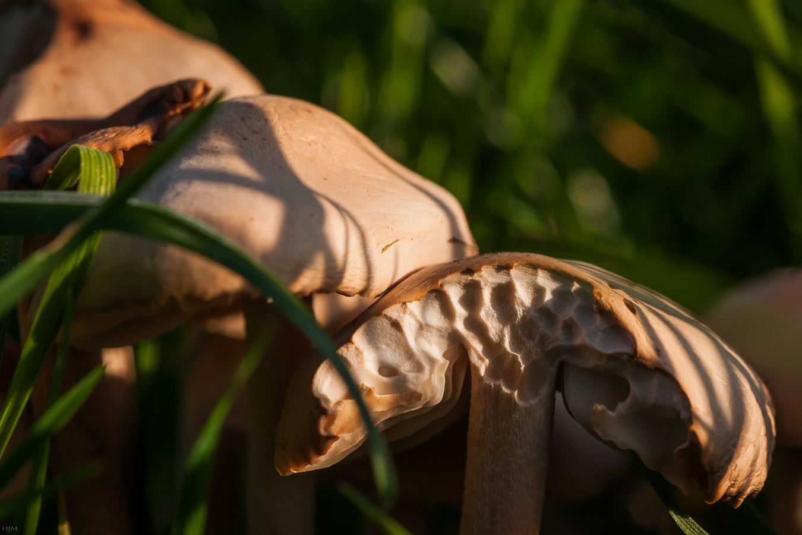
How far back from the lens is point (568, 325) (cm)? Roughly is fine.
approx. 8 cm
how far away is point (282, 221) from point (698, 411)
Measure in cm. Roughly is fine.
approx. 4 cm
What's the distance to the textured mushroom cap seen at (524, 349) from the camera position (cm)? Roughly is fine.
approx. 9 cm
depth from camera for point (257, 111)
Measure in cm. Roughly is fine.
approx. 9 cm
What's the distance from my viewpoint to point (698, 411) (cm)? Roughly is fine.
approx. 8 cm
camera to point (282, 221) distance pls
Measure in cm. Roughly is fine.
approx. 8 cm
